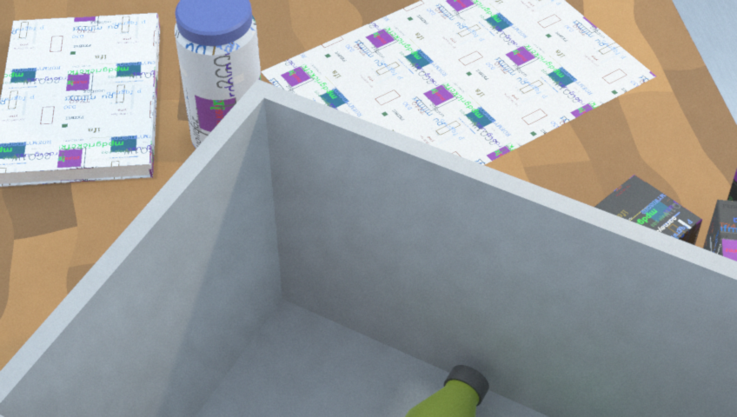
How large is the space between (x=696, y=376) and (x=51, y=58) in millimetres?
659

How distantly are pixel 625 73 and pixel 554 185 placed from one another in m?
0.160

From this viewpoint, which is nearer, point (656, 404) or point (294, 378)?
point (656, 404)

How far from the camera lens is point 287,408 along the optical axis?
933 millimetres

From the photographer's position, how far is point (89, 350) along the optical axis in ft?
2.459

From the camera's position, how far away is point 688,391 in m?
0.827

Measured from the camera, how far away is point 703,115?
3.734ft

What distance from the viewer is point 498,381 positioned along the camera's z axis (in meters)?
0.929

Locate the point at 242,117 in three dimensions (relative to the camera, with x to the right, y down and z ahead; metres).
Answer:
(-0.082, -0.059, 0.825)

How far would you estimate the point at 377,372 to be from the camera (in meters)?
0.954

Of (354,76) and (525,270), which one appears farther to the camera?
(354,76)

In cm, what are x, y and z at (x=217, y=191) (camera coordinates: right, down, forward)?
(-9.8, -1.1, 82.6)

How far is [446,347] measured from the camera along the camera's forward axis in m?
0.932

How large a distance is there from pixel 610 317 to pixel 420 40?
0.465 m

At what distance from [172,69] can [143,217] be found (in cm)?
43.7

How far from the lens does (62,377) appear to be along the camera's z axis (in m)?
0.732

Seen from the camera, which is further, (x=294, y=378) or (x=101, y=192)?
(x=101, y=192)

